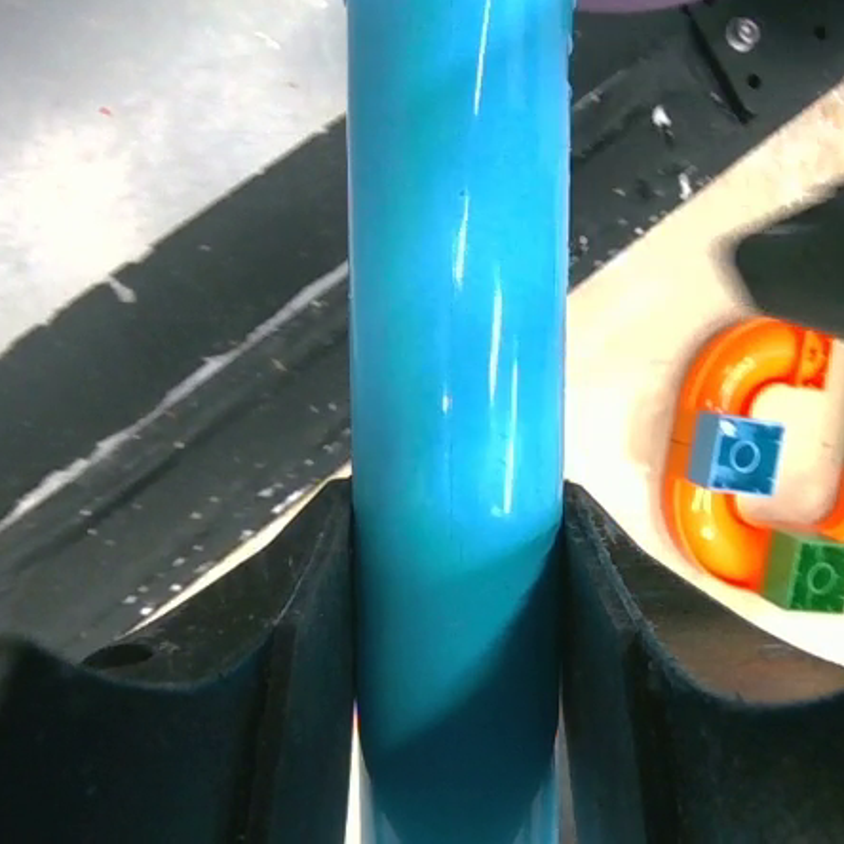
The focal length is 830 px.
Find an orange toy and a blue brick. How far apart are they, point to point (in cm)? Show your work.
Orange toy: at (763, 354), depth ≈ 36.5 cm
Blue brick: at (734, 459), depth ≈ 34.9 cm
Difference across the image ≈ 4.9 cm
Depth difference = 36.5 - 34.9 = 1.6 cm
Straight-line distance = √(difference across the image² + depth difference²) = √(4.9² + 1.6²) = 5.2 cm
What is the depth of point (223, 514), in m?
0.324
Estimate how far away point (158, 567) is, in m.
0.320
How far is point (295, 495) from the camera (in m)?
0.331
